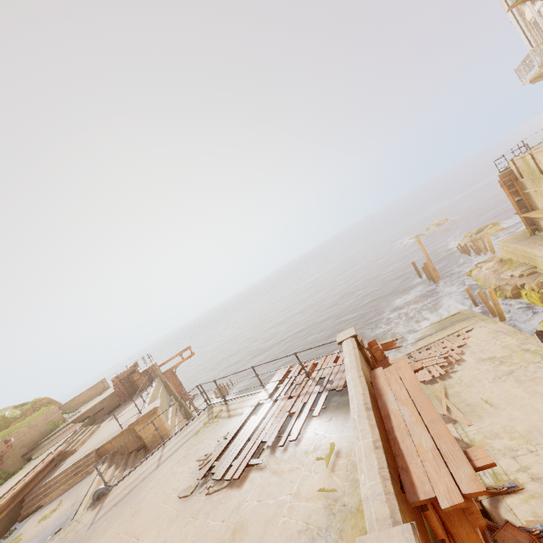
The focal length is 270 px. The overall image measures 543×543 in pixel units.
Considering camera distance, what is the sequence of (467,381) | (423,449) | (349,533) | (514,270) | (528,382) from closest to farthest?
1. (423,449)
2. (349,533)
3. (528,382)
4. (467,381)
5. (514,270)

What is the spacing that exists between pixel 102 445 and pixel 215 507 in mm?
10950

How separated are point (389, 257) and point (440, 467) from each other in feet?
212

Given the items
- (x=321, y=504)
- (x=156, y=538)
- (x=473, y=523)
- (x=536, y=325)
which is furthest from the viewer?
(x=536, y=325)

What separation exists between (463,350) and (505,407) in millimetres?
6573

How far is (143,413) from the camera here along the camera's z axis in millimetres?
13727

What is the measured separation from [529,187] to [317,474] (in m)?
23.2

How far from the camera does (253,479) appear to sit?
19.0 feet

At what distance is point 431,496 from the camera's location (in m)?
2.68

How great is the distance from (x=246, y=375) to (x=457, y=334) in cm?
2881

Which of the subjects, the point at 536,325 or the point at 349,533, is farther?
the point at 536,325

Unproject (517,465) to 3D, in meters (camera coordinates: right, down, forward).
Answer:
(6.81, 5.37, 7.52)

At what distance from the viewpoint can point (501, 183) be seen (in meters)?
19.8

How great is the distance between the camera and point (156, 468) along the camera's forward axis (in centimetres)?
881

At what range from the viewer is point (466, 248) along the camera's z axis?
31.5 metres

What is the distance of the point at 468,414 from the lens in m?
10.6

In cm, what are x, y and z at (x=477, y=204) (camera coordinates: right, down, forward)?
(4779, -1547, 6306)

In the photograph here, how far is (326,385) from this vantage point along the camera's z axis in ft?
25.0

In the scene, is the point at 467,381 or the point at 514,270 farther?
the point at 514,270

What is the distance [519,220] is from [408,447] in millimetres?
47316

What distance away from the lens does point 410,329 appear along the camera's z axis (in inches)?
923

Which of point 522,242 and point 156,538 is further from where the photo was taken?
point 522,242

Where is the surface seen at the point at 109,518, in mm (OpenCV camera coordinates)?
(-4479, 6853, 7523)
